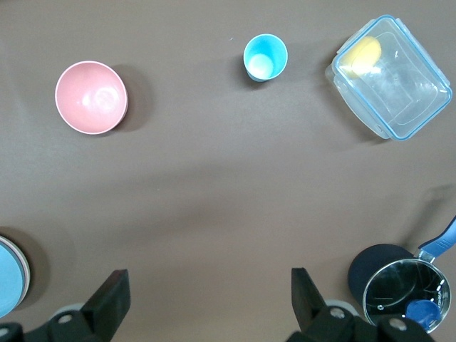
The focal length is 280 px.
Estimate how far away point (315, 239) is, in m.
0.61
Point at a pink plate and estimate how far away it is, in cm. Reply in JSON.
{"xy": [90, 92], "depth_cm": 55.5}
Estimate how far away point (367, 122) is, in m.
0.53
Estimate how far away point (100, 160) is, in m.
0.59
